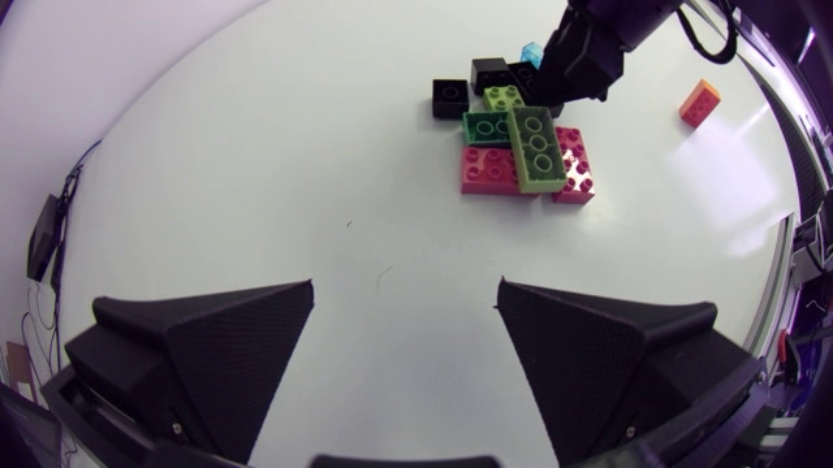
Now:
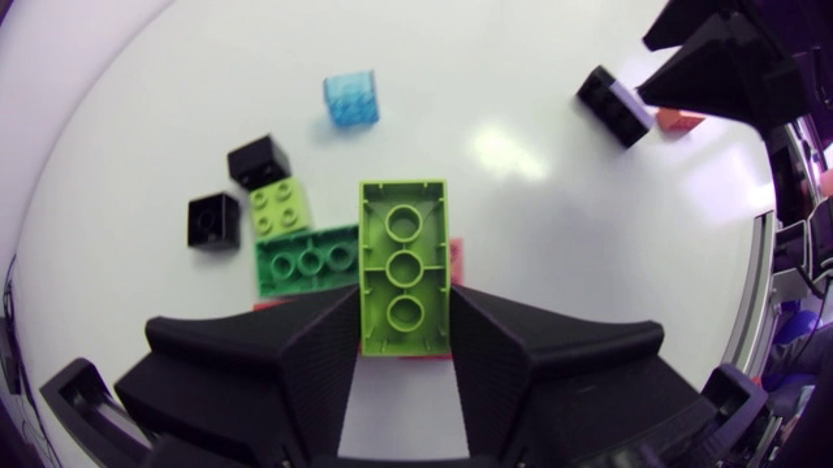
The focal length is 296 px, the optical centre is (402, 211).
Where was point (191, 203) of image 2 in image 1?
[436, 80]
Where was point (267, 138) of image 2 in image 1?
[502, 59]
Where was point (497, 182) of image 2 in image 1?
[620, 126]
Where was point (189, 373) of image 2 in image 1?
on the gripper
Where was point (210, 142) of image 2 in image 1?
[430, 60]
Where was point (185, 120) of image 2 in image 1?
[400, 43]
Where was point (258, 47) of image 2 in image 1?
[458, 16]
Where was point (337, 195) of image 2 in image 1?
hidden
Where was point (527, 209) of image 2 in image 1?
[636, 144]
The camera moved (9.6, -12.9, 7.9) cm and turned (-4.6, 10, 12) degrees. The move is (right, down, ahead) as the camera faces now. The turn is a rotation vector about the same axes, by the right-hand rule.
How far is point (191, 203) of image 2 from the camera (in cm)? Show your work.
Match in image 1: (436, 80)
Lens distortion: too large to triangulate
Depth ≈ 15.4 cm
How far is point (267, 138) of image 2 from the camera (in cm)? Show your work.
Match in image 1: (502, 59)
Lens distortion: too large to triangulate
Depth ≈ 15.5 cm
